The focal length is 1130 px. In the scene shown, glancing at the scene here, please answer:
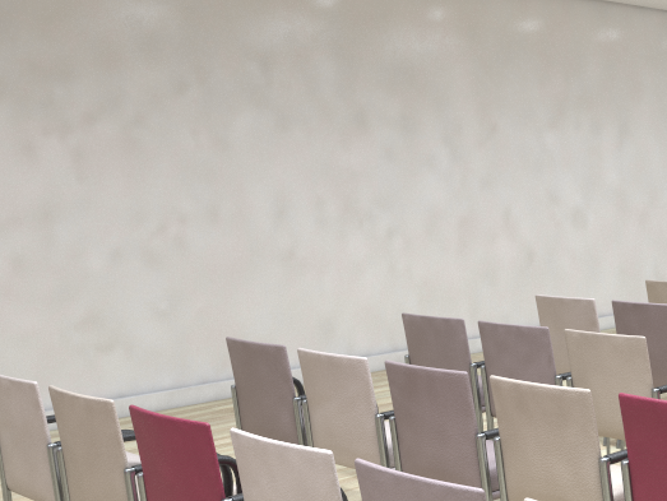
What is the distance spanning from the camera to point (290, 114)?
9.11 meters

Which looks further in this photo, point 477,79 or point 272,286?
point 477,79

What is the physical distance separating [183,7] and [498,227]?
4063 millimetres

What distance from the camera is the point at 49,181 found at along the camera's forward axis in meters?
7.67

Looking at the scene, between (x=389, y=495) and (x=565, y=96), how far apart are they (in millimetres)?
9215

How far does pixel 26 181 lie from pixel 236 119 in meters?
1.85

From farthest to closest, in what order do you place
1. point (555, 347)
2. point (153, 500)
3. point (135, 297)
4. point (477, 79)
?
1. point (477, 79)
2. point (135, 297)
3. point (555, 347)
4. point (153, 500)

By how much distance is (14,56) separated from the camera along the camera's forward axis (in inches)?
294

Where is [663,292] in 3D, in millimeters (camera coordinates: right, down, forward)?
(2287, 287, 7897)

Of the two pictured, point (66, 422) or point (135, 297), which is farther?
point (135, 297)

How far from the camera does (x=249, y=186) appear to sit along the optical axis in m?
8.84

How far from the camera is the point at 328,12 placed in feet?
30.7

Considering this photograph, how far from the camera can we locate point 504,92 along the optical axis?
35.9 feet

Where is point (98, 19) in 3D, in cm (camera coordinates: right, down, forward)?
(-166, -163, 788)

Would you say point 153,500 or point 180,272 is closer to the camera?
point 153,500

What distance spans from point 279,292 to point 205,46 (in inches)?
80.5

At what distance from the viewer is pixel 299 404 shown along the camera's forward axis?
17.1 ft

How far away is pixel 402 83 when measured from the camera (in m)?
9.97

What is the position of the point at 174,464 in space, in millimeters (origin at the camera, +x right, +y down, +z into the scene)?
(-514, 688, 3707)

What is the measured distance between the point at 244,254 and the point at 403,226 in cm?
180

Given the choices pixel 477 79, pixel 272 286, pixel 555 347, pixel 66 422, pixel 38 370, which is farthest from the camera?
pixel 477 79

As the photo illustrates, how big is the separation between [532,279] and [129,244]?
4.70 m

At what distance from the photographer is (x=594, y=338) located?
5385 mm
